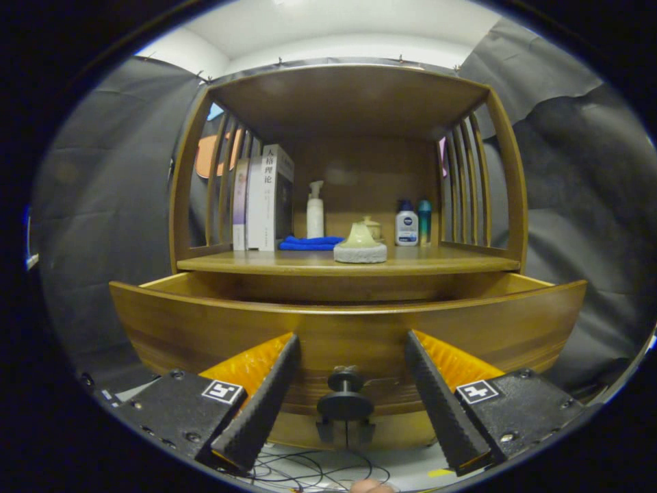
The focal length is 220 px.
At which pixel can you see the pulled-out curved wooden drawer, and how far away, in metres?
(350, 329), 0.140 metres

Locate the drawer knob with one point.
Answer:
(345, 394)

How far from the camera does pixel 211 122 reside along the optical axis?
957mm

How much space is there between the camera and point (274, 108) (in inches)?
15.94

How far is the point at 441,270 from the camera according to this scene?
0.25 m

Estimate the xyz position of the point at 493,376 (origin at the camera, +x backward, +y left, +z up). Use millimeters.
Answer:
(-63, -75, -71)

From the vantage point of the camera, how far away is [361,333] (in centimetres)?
14.0

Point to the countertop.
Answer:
[445, 260]

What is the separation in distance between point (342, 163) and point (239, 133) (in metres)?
0.31

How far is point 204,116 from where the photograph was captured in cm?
29.0

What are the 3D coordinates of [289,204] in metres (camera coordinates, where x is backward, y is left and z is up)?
(-0.578, 0.107, 0.129)

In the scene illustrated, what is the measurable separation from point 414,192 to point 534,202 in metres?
0.57

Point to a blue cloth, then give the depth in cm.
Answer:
[311, 242], 46.6 cm

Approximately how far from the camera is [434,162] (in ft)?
1.81

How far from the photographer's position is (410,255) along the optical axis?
36.5 centimetres

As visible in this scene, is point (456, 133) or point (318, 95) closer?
point (318, 95)

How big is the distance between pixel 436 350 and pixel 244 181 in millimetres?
497

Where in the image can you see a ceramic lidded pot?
(374,230)

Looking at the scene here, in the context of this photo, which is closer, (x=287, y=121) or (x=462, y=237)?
(x=462, y=237)

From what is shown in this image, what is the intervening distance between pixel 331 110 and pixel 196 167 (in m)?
0.93

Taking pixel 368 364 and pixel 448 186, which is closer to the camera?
pixel 368 364

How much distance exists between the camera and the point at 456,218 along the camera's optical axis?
0.46m
